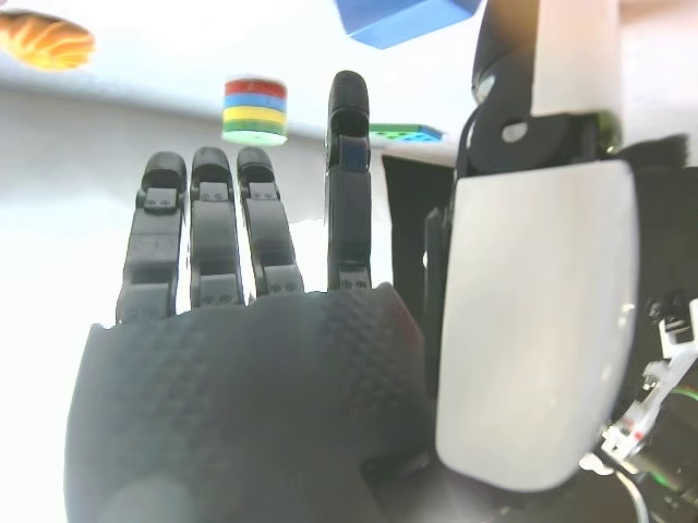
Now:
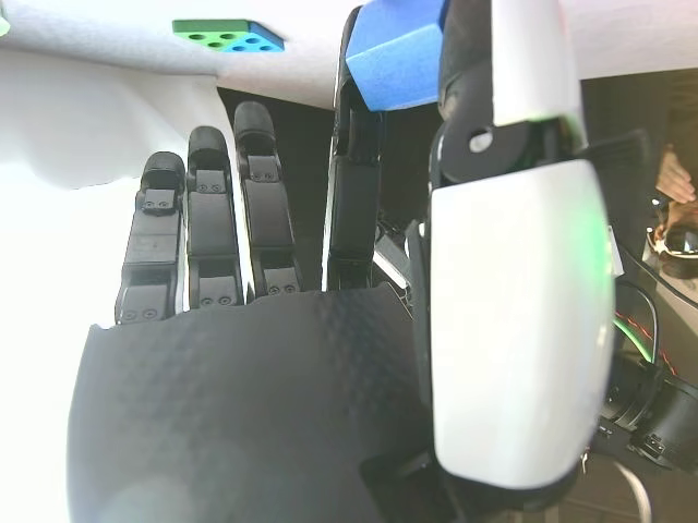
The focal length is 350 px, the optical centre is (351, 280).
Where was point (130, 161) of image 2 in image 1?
[312, 213]
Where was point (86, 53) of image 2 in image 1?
[298, 133]
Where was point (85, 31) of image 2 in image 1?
[304, 122]
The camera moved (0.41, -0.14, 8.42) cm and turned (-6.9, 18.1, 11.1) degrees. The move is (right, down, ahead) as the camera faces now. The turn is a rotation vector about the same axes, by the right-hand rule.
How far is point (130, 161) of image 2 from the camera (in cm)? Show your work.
Same point in image 1: (312, 213)
Lens distortion: too large to triangulate
Estimated depth ≈ 35.2 cm
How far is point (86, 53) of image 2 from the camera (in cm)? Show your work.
Same point in image 1: (298, 133)
Lens distortion: too large to triangulate
Estimated depth ≈ 34.7 cm
